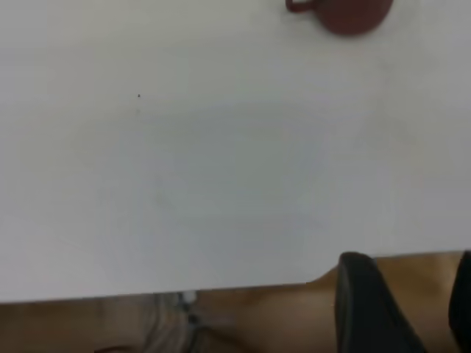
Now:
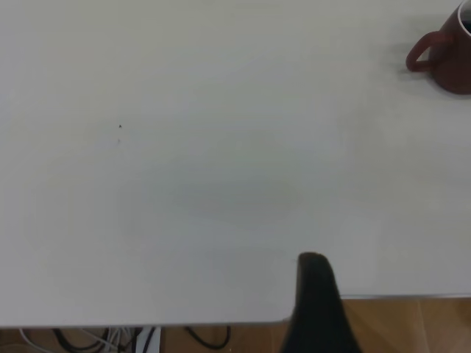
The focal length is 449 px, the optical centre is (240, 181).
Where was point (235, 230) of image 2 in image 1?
[260, 198]
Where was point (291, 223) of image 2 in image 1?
[314, 188]
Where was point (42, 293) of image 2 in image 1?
[82, 266]
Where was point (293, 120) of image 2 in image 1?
[313, 80]
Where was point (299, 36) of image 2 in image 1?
out of view
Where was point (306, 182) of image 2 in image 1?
[329, 146]
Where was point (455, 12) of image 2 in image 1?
out of view
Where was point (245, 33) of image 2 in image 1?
out of view
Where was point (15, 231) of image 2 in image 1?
[49, 208]
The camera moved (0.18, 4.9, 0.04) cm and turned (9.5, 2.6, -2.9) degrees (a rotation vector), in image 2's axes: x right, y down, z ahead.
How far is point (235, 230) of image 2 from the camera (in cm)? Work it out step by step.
In image 1: (260, 198)
Lens distortion: small
With the camera's turn undone = (260, 198) rotated by (-9.5, -2.6, 2.9) degrees = (237, 274)
Shift in y = 274 - 230 = 44 px
Pixels from centre = 274 - 181 = 93 px
Depth = (focal length * move down - pixels from centre * move ahead) / shift = (449 * 4.9 - 93 * 0.04) / 44 = (2200.1 - 3.72) / 44 = 2196.38 / 44 = 49.9 cm
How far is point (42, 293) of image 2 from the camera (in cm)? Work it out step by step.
In image 1: (82, 266)
Lens distortion: small
With the camera's turn undone = (82, 266) rotated by (-9.5, -2.6, 2.9) degrees = (44, 339)
Shift in y = 339 - 293 = 46 px
Pixels from centre = 339 - 181 = 158 px
Depth = (focal length * move down - pixels from centre * move ahead) / shift = (449 * 4.9 - 158 * 0.04) / 46 = (2200.1 - 6.32) / 46 = 2193.78 / 46 = 47.7 cm
